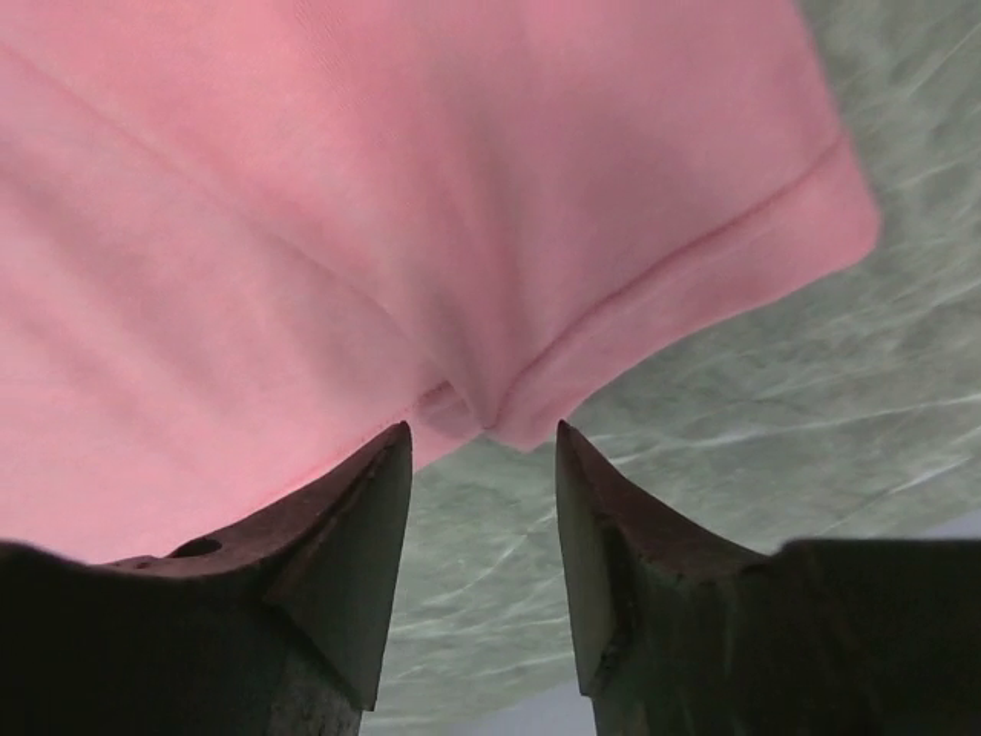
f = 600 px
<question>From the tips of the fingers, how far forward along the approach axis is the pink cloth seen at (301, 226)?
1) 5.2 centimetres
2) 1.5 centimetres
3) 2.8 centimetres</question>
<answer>2)</answer>
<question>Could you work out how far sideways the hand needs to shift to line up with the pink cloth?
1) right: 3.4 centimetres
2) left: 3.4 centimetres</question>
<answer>2)</answer>
